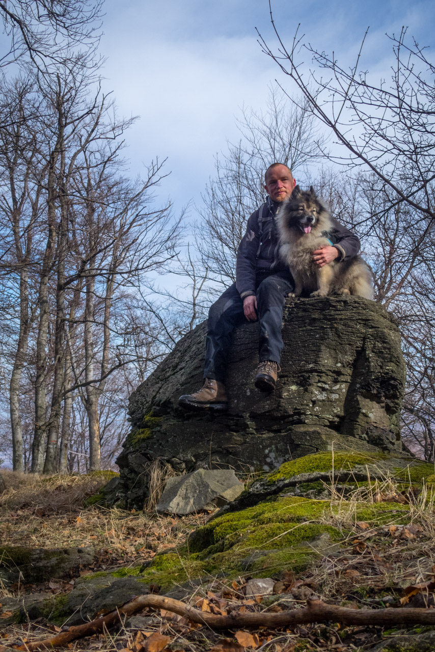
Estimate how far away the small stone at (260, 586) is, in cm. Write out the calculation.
Edges: (245, 587), (273, 586)
Actual size ~ 11.5 cm
Apparent size = sqrt((273 - 245)**2 + (587 - 586)**2) = 28 px
Focal length ~ 480 px
Distance from the camera = focal length * actual size / apparent size = 480 * 11.5 / 28 = 197.1 cm
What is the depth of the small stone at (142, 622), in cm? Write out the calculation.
Edges: (125, 621), (159, 622)
Actual size ~ 13.3 cm
Apparent size = sqrt((159 - 125)**2 + (622 - 621)**2) = 34 px
Distance from the camera = focal length * actual size / apparent size = 480 * 13.3 / 34 = 187.8 cm
